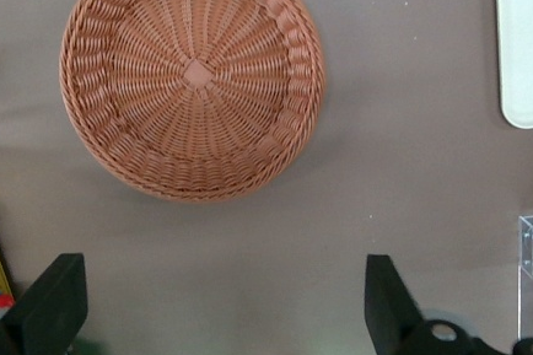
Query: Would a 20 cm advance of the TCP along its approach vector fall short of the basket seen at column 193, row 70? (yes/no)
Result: Yes
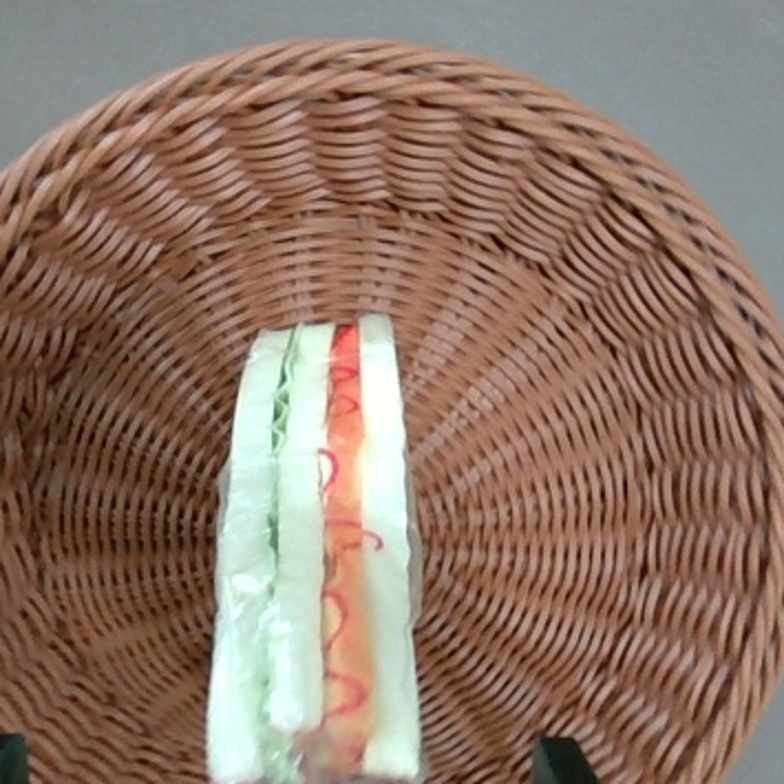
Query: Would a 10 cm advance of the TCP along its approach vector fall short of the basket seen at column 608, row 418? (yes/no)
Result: Yes
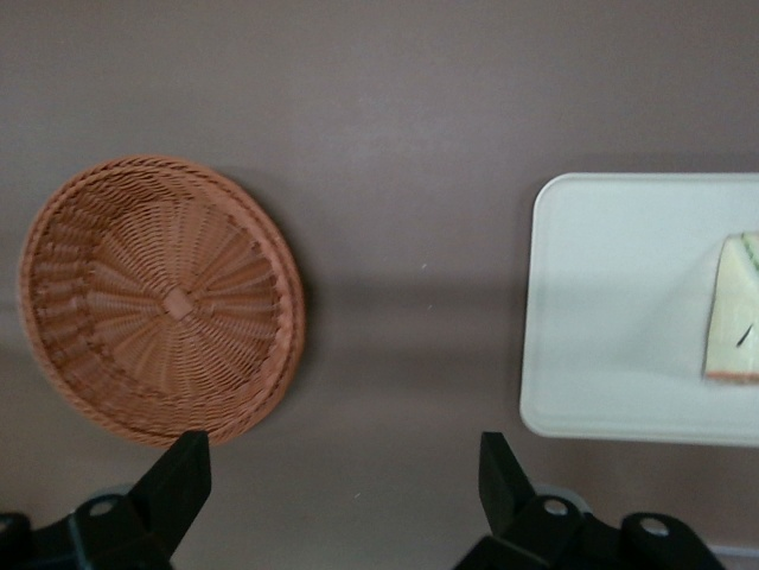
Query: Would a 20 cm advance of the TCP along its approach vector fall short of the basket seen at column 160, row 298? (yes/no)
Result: Yes
